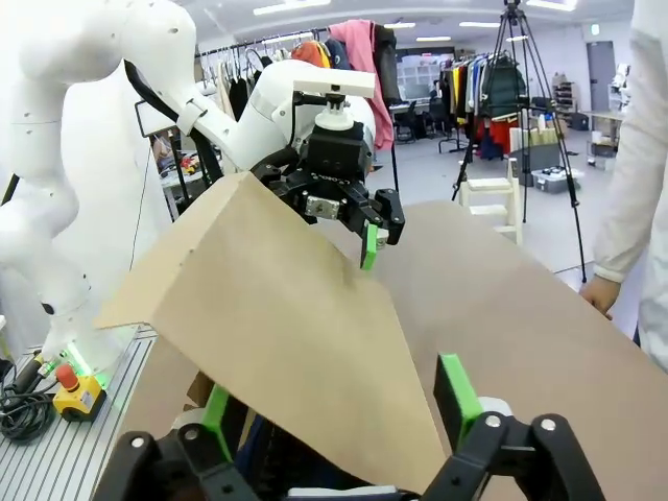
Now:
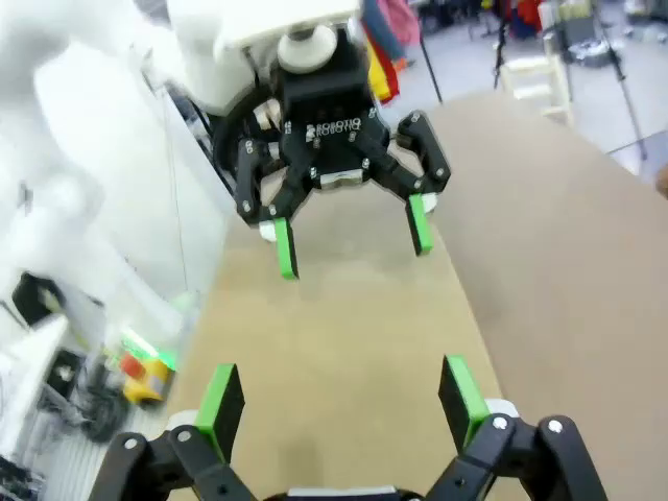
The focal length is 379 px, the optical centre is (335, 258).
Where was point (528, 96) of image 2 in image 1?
[483, 213]
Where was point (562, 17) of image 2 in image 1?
[530, 141]
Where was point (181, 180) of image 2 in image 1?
[142, 222]
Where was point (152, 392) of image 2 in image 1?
[83, 407]
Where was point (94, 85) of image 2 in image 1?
[89, 106]
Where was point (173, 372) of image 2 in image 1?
[105, 393]
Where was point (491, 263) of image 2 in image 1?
[424, 332]
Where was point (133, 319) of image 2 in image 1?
[77, 334]
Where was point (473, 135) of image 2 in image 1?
[425, 231]
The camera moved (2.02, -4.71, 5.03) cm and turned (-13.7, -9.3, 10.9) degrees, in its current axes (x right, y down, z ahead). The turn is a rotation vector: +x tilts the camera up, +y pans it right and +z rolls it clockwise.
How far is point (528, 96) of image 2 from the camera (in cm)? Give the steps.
In image 1: (483, 213)
Lens distortion: too large to triangulate
Depth by eye ≈ 197.9 cm
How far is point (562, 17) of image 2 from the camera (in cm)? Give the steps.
In image 1: (530, 141)
Lens distortion: too large to triangulate
Depth by eye ≈ 234.5 cm
